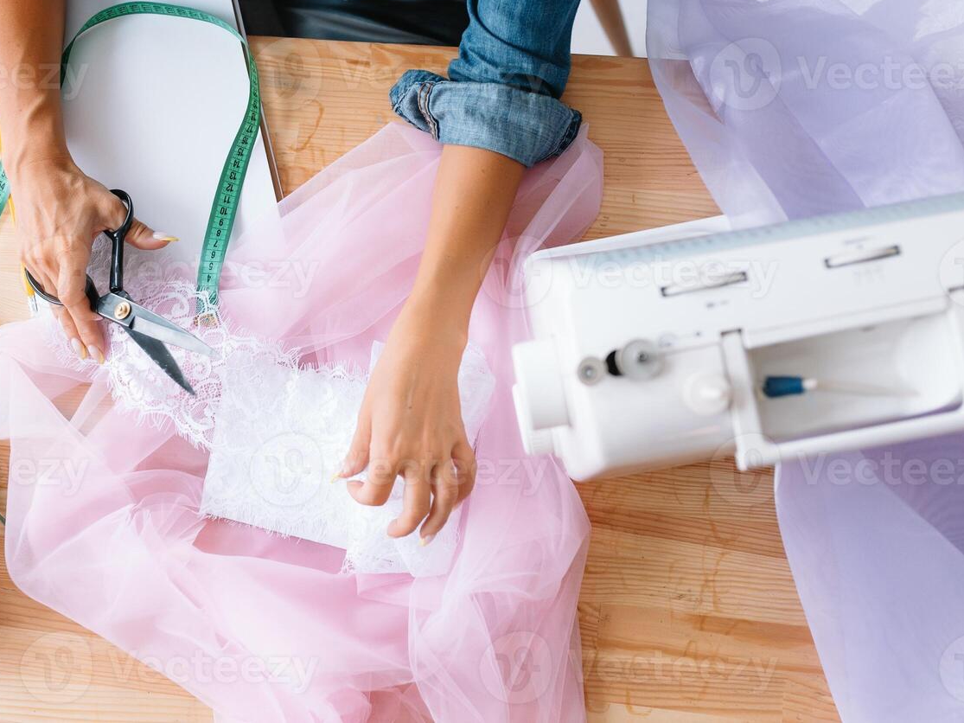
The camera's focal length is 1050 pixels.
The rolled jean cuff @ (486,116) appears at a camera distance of 79.0 centimetres.
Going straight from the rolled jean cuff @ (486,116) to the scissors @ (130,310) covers 30.8 centimetres.
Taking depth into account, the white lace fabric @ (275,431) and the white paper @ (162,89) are 30.6 centimetres apart.
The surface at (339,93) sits 90.5 centimetres from the camera.
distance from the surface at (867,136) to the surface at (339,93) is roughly 42.5 centimetres
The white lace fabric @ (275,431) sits 82.4 centimetres from the camera.
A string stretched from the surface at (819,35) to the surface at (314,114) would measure 41.6 centimetres.
